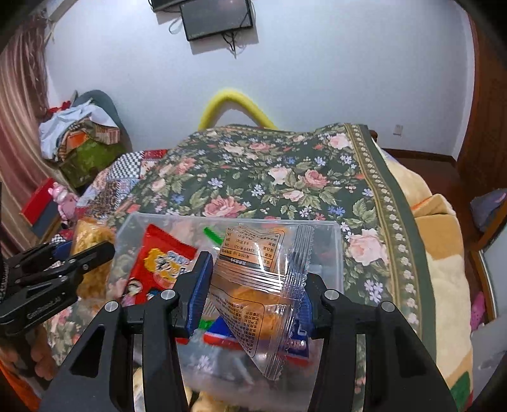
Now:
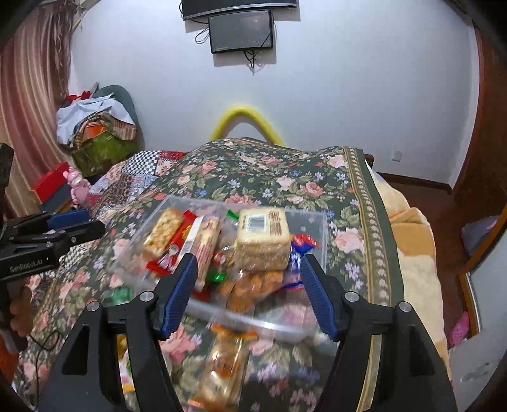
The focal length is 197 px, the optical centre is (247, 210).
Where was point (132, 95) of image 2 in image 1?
[112, 97]
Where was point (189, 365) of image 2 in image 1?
out of view
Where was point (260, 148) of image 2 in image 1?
[248, 134]
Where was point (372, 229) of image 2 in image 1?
[394, 228]
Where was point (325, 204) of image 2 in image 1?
[332, 199]
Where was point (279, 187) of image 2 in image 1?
[273, 180]
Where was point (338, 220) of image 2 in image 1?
[351, 219]
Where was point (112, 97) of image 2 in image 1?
[91, 102]
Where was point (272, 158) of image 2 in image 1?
[262, 145]
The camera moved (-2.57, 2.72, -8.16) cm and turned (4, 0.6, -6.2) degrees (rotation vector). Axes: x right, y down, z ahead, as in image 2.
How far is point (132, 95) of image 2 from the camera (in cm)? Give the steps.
In image 1: (112, 97)
Lens distortion: too large to triangulate
Depth ≈ 121.0 cm
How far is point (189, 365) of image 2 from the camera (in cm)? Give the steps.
In image 1: out of view, so can't triangulate
Depth ≈ 16.6 cm
